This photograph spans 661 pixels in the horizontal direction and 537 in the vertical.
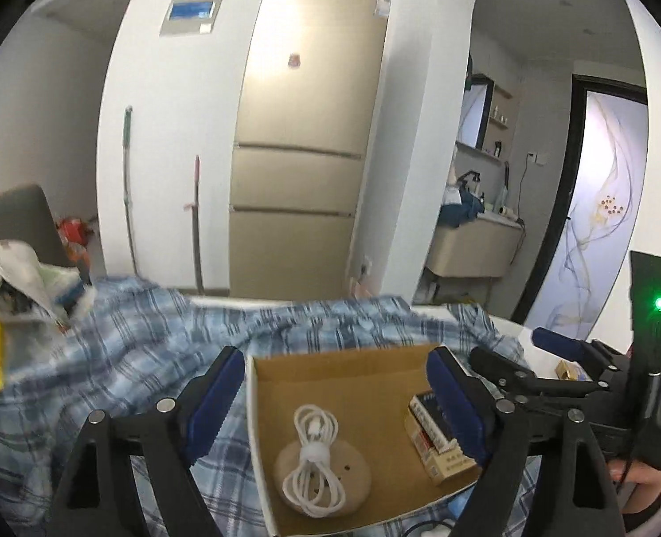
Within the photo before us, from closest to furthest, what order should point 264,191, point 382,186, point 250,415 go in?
1. point 250,415
2. point 264,191
3. point 382,186

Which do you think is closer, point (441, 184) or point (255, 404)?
point (255, 404)

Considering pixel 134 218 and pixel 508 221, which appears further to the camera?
pixel 508 221

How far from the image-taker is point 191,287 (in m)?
1.594

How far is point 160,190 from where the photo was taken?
1.289 m

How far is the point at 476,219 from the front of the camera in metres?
1.369

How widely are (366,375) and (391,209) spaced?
3.806 feet

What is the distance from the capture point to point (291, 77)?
82.0cm

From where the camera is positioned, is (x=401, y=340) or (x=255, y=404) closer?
(x=255, y=404)

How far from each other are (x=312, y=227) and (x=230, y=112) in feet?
2.704

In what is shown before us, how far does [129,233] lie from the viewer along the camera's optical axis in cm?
132.1

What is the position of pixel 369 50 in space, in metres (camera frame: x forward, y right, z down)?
(0.823, 0.151, -0.871)

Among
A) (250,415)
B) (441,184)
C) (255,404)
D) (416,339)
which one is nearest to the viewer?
(250,415)

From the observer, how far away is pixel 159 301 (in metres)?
0.343

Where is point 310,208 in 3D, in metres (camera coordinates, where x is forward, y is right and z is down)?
(1.078, -0.080, -0.241)

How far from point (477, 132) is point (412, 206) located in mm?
1044

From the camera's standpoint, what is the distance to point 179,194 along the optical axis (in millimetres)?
1334

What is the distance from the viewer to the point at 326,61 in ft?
2.679

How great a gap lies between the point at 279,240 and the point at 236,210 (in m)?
0.217

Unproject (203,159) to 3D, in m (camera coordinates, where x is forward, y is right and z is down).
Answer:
(1.294, -0.698, -0.600)

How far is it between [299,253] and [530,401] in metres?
1.079

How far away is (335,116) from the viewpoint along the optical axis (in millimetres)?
931

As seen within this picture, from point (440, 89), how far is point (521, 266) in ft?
4.755
